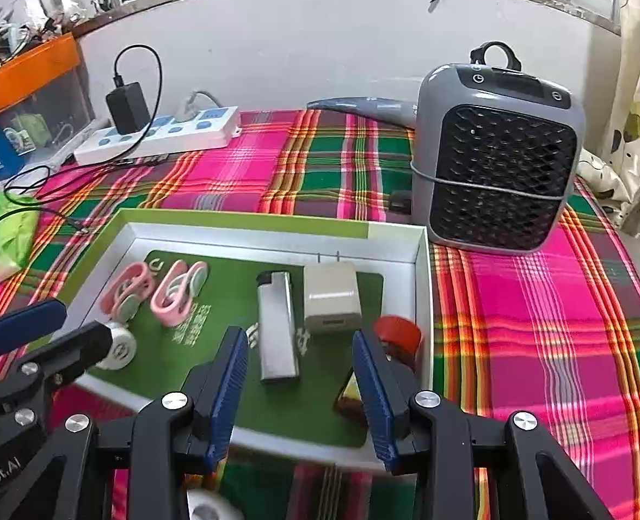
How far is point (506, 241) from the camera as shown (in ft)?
0.687

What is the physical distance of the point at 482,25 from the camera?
0.400 m

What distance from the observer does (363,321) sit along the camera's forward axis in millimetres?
201

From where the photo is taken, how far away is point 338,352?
188mm

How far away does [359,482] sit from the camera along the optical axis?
138 mm

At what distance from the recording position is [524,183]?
178mm

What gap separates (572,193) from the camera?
28.8 centimetres

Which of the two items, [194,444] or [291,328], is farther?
[291,328]

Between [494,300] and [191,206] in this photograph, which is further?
[191,206]

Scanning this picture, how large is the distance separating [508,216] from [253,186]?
22.2cm

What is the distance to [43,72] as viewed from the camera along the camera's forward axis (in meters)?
0.358

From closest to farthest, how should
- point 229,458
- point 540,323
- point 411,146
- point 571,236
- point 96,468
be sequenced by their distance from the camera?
point 96,468
point 229,458
point 540,323
point 571,236
point 411,146

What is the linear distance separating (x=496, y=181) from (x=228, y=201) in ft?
0.700

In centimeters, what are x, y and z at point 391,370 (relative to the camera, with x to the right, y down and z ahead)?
(2.2, 3.3, 9.5)

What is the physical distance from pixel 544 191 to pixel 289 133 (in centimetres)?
29.5

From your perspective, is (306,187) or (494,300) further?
(306,187)

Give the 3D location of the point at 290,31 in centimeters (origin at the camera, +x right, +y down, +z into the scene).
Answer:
(-4.2, -37.1, 45.0)

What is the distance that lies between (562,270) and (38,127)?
764mm

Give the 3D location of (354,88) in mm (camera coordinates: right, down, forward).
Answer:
(63, -290, 516)

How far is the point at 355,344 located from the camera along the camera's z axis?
11.4 centimetres

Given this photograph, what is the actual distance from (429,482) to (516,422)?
0.102 feet

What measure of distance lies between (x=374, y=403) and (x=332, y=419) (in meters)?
0.087

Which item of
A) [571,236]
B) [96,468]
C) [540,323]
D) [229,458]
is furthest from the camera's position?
[571,236]
